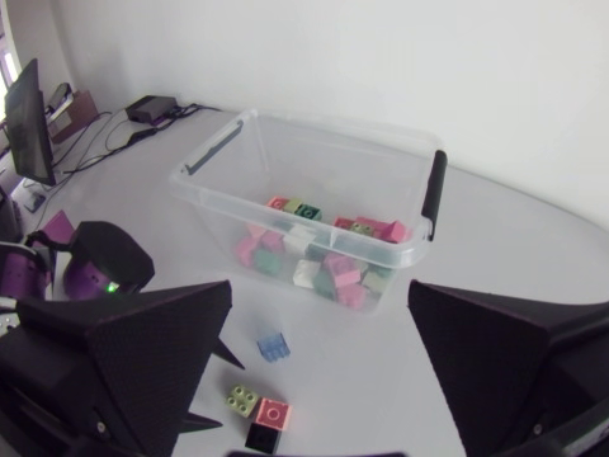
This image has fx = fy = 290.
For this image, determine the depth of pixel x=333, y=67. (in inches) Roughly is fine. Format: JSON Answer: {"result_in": 22}
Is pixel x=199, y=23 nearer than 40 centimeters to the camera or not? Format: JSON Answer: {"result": false}
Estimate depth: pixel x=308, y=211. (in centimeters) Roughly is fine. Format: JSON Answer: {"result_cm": 46}
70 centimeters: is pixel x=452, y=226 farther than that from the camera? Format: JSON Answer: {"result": false}
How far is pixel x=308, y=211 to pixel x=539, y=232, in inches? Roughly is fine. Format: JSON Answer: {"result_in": 17}
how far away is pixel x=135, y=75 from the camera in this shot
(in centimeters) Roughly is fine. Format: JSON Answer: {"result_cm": 100}
